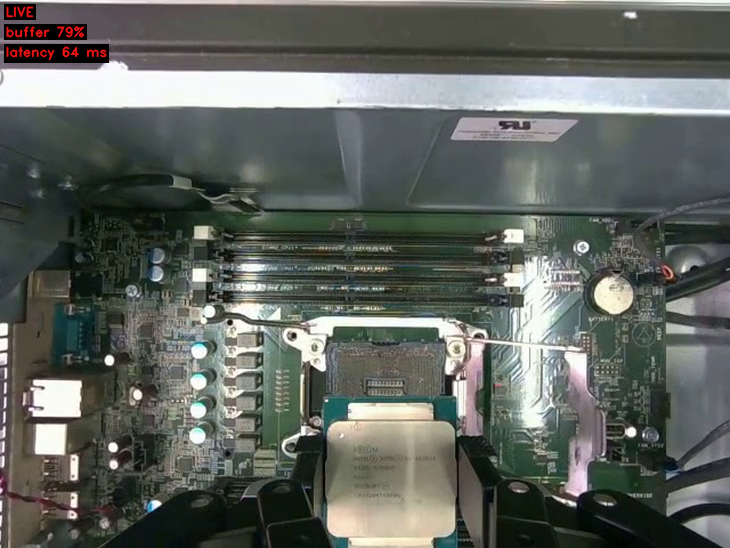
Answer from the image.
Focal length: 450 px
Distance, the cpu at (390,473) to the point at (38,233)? 6.3 inches
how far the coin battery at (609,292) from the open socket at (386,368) 4.7 inches
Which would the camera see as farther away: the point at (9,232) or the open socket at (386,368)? The open socket at (386,368)
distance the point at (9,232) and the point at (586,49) 7.4 inches
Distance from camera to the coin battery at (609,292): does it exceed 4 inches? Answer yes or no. Yes
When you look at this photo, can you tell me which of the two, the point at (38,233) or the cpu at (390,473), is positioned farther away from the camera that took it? The point at (38,233)
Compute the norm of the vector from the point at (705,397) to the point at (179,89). 11.4 inches
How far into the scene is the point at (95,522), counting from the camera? 8.9 inches
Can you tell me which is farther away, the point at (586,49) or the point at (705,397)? The point at (705,397)
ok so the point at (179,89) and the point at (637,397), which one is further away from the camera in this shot The point at (637,397)
